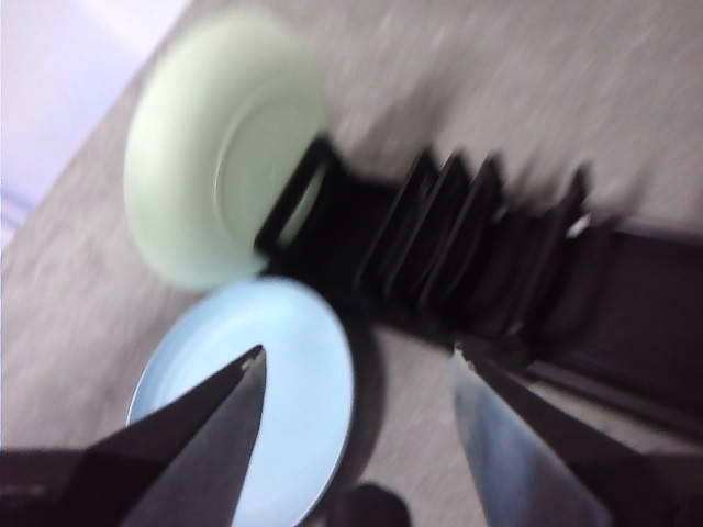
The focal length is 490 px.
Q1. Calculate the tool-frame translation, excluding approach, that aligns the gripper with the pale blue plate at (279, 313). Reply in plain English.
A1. The gripper should go 6.5 centimetres left and 11.2 centimetres down.

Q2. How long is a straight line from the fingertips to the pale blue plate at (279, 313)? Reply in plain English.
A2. That's about 27.7 centimetres.

